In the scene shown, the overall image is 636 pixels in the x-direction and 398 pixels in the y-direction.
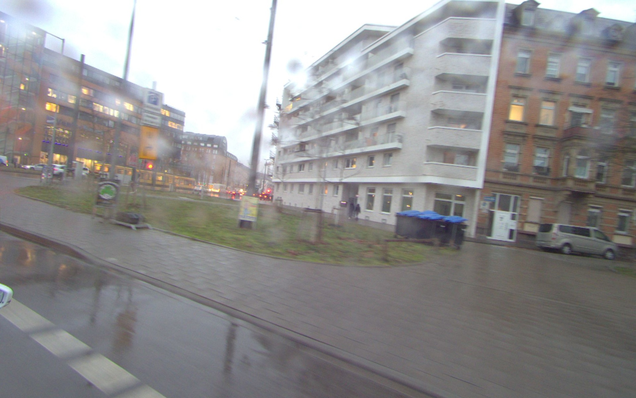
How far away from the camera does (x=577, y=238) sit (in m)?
21.9

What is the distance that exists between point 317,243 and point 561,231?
20448 mm

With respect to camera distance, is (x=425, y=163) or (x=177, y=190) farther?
(x=425, y=163)

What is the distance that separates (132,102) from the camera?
8.85m

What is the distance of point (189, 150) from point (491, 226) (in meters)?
24.2

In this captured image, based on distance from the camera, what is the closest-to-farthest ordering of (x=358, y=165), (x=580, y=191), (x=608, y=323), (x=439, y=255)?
(x=608, y=323)
(x=439, y=255)
(x=580, y=191)
(x=358, y=165)

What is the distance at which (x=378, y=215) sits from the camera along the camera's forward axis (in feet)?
107

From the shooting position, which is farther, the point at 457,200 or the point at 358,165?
the point at 358,165

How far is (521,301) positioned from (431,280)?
1.77 metres

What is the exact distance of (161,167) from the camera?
9.45 metres

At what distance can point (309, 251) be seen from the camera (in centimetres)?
907

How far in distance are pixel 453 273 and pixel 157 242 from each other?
7508 mm

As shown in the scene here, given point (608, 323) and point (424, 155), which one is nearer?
point (608, 323)

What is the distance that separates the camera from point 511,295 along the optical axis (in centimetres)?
680

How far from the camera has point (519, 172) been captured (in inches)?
1006

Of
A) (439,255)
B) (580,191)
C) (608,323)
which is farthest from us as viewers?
(580,191)

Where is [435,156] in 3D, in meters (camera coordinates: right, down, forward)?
(9.67, -4.16, 27.28)

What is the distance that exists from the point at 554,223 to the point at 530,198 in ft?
8.66

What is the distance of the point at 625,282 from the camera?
34.6ft

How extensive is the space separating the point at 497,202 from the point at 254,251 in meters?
23.8

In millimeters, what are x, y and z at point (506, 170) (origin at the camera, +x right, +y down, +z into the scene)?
(14674, -2808, 25644)

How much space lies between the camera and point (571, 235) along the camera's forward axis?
2197 cm

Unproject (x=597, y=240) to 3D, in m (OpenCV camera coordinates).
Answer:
(18.69, 2.09, 21.95)
